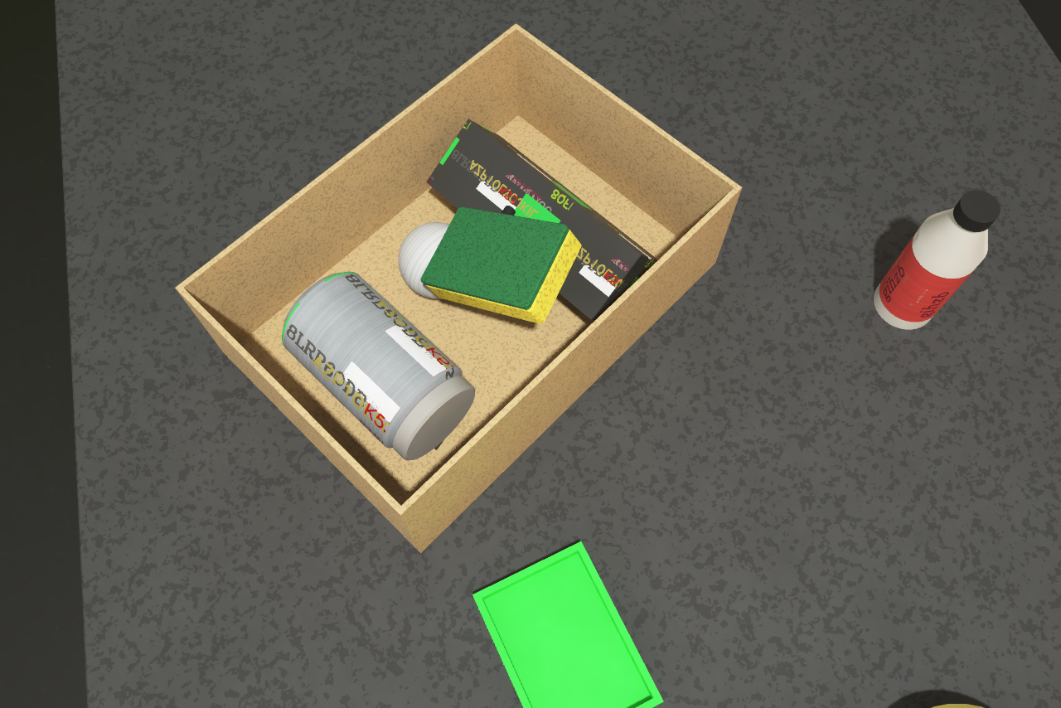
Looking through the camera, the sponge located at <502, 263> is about 0.687 m away.
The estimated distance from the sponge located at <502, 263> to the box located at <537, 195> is 0.108 m.
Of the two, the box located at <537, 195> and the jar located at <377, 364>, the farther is the box.
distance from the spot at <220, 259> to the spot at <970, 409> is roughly 0.645 m
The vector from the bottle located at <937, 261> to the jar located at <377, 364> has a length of 0.450 m.
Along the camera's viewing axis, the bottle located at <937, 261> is 0.714 m out.
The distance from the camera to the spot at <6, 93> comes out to 1.800 m.
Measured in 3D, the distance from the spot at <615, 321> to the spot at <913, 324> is 0.292 m.
